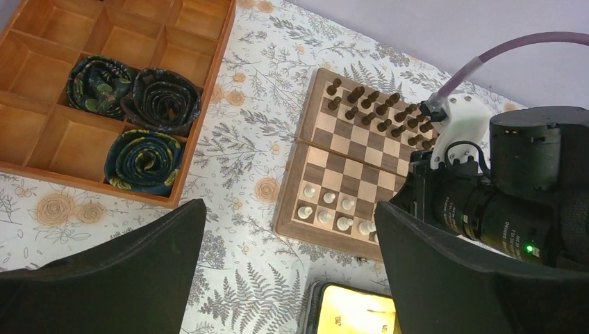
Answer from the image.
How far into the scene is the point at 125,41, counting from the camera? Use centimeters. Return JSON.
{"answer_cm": 46}
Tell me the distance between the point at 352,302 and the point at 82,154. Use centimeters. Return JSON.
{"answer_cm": 43}
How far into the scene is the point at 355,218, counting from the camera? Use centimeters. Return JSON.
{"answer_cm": 46}
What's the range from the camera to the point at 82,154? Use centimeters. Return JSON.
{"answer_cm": 40}
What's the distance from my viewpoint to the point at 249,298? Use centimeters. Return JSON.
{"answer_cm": 41}
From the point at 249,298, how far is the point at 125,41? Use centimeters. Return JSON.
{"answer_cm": 43}
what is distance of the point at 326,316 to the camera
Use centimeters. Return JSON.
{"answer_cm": 43}
